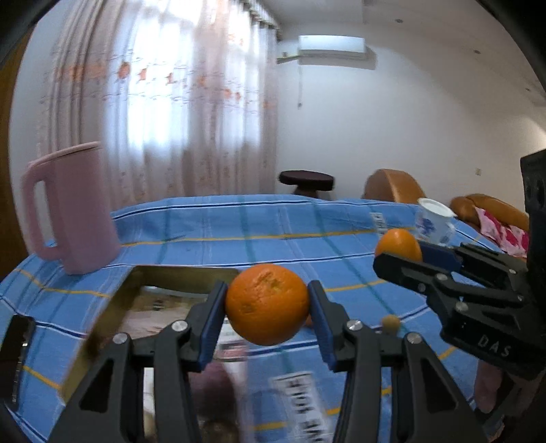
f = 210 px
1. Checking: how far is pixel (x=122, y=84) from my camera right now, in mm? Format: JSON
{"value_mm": 619}
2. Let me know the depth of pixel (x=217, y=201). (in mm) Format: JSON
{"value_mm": 424}
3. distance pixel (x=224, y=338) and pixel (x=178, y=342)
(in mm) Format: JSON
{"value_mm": 140}
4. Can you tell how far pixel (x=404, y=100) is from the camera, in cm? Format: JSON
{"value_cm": 171.2}
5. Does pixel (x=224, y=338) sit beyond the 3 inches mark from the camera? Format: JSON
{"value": true}
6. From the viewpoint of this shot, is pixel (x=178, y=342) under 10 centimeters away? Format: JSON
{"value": true}
